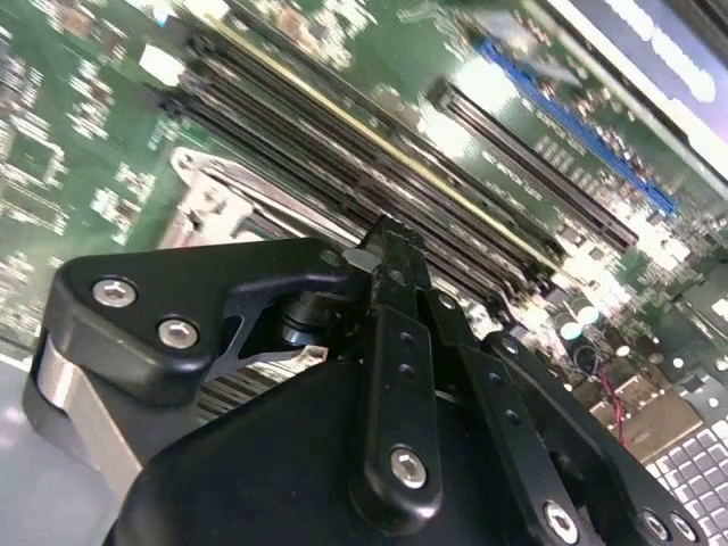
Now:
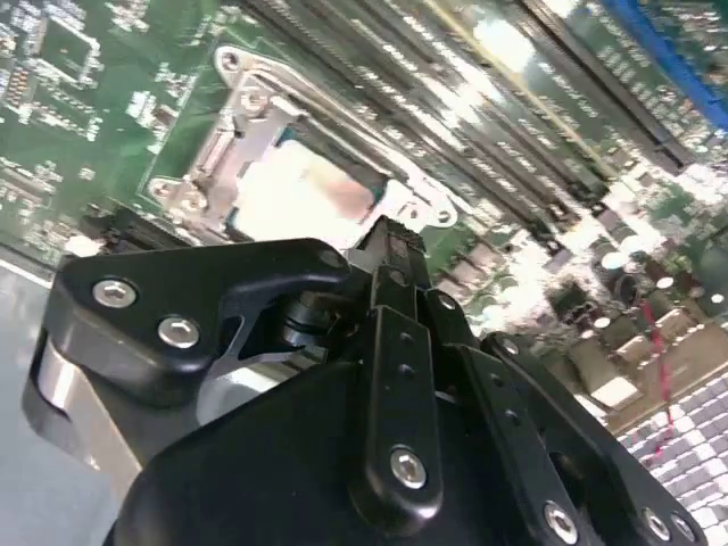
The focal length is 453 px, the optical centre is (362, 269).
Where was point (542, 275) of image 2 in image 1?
hidden
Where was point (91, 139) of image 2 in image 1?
[59, 233]
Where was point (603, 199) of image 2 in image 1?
[552, 278]
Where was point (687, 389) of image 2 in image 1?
[651, 457]
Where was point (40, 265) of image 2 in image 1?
[15, 346]
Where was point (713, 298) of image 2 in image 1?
[674, 362]
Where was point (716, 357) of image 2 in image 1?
[678, 425]
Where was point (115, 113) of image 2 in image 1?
[80, 209]
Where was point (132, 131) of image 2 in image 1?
[97, 225]
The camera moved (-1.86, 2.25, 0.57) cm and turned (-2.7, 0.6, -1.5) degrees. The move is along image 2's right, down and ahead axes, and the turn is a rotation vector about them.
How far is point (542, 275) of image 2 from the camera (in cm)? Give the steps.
Match in image 1: hidden, so can't triangulate
Depth by eye ≈ 19.6 cm
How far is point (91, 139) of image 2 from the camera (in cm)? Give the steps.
Match in image 1: (59, 233)
Lens distortion: small
Without the rotation = (59, 233) rotated by (2.7, -0.6, 1.5) degrees = (52, 203)
Parallax in y = 203 - 139 = 64 px
Pixels from centre = 203 - 269 = -66 px
Depth = (focal length * move down - pixels from centre * move ahead) / parallax = (453 * 2.25 - (-66) * 0.57) / 64 = (1019.25 - (-37.62)) / 64 = 1056.87 / 64 = 16.5 cm
